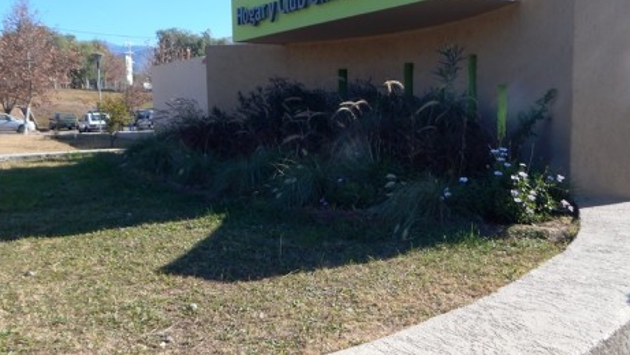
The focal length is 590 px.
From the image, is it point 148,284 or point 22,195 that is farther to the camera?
point 22,195

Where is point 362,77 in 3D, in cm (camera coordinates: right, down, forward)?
(99, -208, 1221)

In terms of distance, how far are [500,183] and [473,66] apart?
3.44 m

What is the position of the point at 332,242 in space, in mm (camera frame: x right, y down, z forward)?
(168, 611, 5622)

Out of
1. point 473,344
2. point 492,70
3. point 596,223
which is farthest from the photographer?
point 492,70

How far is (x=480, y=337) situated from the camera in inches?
110

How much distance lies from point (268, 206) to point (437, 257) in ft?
9.50

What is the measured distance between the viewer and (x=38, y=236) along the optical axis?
255 inches

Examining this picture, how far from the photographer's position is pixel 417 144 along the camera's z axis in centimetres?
708

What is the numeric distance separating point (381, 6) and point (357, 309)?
6003 millimetres

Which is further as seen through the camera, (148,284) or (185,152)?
(185,152)

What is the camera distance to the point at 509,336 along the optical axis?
2.78 metres

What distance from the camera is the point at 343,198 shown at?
6.76 meters

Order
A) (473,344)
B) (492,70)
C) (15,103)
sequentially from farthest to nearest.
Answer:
(15,103) → (492,70) → (473,344)

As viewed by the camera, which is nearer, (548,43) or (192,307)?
(192,307)

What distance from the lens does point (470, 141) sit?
693 centimetres

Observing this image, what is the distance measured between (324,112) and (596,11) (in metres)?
4.05

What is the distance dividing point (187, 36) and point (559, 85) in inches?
2406

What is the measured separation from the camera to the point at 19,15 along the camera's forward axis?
37569mm

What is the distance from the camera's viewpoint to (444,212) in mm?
5909

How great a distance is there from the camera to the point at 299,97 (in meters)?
10.5

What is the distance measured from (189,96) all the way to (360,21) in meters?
10.0

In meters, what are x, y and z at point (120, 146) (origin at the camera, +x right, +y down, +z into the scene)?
(-7.17, -1.14, 21.91)
